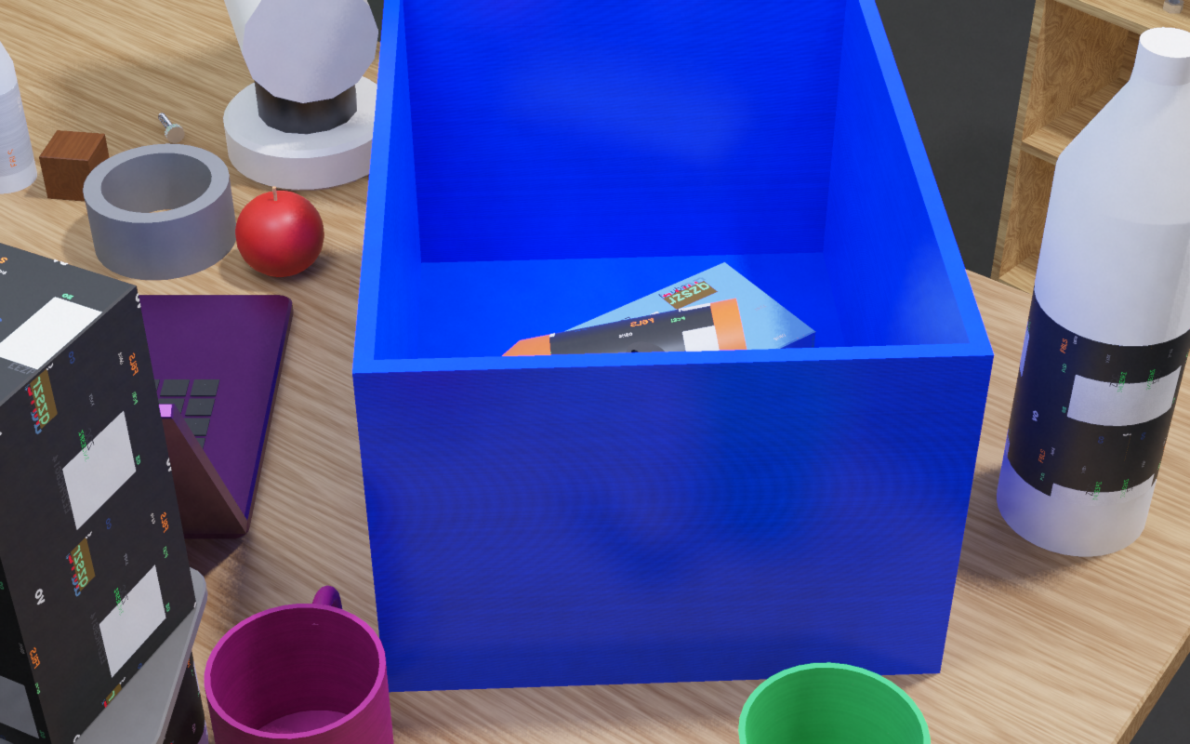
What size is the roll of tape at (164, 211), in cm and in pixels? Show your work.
Physical size: about 9.7 cm
Edge pixels: (89, 224), (231, 200)
Apparent size = sqrt((231 - 89)^2 + (224 - 200)^2) = 144 px
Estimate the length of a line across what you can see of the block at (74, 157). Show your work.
Physical size: about 4.9 cm
Edge pixels: (71, 199), (76, 132)
Apparent size = sqrt((76 - 71)^2 + (199 - 132)^2) = 67 px
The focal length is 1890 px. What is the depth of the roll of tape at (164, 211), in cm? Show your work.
Distance from the camera = focal length * physical size / apparent size = 1890 * 9.7 / 144 = 127.3 cm
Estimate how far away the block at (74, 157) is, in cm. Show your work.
Distance from the camera = focal length * physical size / apparent size = 1890 * 4.9 / 67 = 138.2 cm
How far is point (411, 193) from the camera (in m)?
1.221
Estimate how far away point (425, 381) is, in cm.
88.1
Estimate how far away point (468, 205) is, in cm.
128.7
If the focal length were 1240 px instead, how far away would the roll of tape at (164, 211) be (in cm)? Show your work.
Distance from the camera = focal length * physical size / apparent size = 1240 * 9.7 / 144 = 83.5 cm
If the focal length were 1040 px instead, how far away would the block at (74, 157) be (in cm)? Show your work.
Distance from the camera = focal length * physical size / apparent size = 1040 * 4.9 / 67 = 76.1 cm
